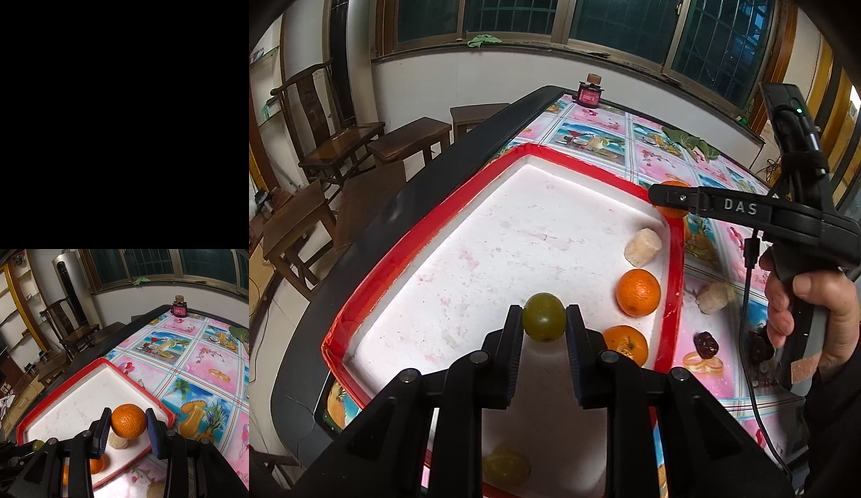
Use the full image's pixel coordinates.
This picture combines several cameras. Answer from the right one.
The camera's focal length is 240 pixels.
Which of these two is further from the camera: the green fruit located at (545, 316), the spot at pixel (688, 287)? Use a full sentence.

Of the green fruit located at (545, 316) and the spot at pixel (688, 287), the camera is farther from the spot at pixel (688, 287).

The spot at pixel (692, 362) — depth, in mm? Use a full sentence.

The estimated depth of the spot at pixel (692, 362) from the camera is 156 millimeters.

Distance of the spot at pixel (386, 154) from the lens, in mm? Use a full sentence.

The camera sees the spot at pixel (386, 154) at a depth of 755 millimeters.

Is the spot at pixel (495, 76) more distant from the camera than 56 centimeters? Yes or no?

Yes.

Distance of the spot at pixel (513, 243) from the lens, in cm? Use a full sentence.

The distance between the lens and the spot at pixel (513, 243) is 20.4 centimeters.

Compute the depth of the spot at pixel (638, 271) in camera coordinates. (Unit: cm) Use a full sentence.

The camera sees the spot at pixel (638, 271) at a depth of 16.6 centimeters.

